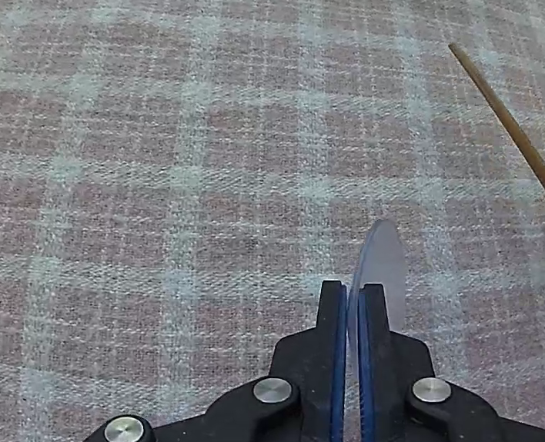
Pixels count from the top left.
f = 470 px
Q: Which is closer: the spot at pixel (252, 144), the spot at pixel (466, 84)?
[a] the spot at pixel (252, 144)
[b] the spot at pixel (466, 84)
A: a
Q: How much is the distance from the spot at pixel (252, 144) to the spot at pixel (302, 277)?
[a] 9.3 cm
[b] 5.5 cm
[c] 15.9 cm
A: b
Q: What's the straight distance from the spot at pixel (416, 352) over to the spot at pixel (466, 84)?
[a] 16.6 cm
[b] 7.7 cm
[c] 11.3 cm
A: a
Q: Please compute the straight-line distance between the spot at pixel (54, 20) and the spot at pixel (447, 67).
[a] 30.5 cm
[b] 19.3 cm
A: b
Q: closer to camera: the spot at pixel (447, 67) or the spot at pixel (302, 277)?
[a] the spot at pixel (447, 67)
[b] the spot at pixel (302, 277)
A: b
